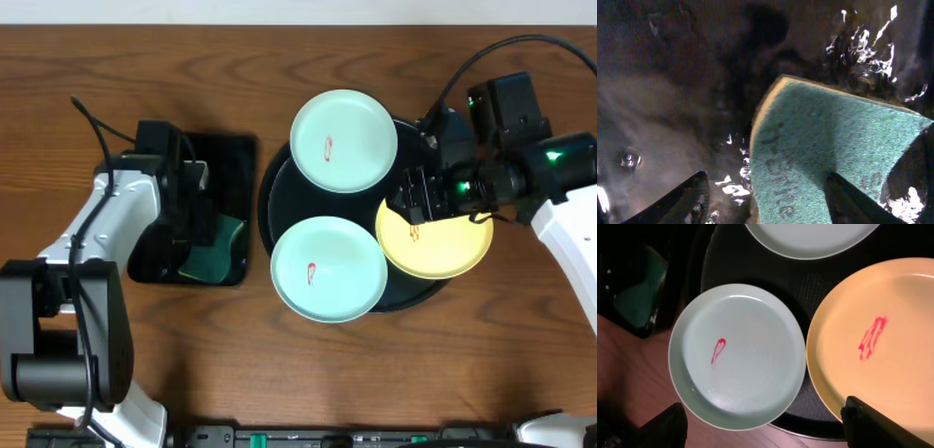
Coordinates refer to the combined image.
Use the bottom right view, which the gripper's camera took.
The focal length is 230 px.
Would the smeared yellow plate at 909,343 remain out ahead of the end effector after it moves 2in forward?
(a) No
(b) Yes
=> b
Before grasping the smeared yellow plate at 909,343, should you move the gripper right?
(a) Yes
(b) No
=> a
